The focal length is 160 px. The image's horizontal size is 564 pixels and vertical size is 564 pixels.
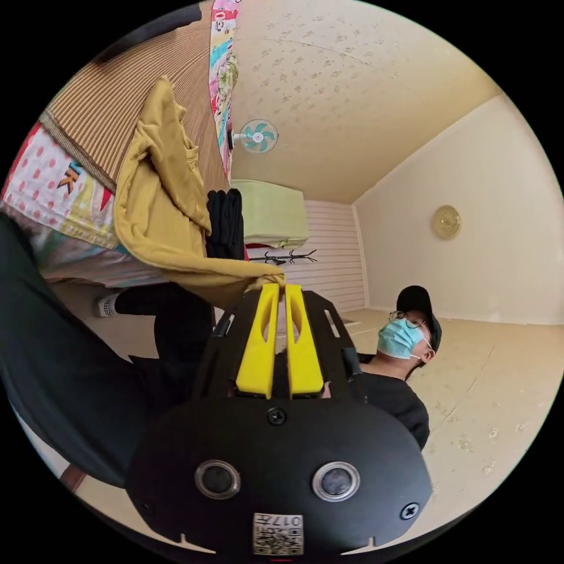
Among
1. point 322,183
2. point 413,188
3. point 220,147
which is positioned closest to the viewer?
point 220,147

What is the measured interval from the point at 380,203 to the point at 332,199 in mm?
1012

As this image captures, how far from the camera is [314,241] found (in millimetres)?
3157

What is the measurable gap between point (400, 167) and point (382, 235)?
1.307 metres

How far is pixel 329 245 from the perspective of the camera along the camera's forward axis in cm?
324.8

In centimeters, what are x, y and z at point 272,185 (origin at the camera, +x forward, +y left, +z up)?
(242.1, 19.3, 171.2)

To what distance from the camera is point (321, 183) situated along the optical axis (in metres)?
2.559

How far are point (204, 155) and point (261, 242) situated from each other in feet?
6.663

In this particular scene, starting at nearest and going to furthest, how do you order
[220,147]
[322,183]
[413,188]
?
1. [220,147]
2. [413,188]
3. [322,183]

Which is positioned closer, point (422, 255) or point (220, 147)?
point (220, 147)

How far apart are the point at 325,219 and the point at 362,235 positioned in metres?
0.905

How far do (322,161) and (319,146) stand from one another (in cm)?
31.8

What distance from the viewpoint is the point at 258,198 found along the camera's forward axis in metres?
2.360

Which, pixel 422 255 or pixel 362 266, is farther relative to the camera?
pixel 362 266

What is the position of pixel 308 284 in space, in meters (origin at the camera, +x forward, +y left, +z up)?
(3.167, -0.458, 0.091)

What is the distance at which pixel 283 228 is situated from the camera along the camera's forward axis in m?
2.614

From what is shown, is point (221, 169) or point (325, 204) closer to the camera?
point (221, 169)

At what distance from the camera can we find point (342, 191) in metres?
2.823

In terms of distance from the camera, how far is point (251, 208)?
235.2 cm

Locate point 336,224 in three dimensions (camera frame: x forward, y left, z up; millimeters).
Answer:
(3267, -1120, 1366)

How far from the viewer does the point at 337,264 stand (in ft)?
10.889

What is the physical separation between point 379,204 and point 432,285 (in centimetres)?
176.4

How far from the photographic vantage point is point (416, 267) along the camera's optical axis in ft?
6.684
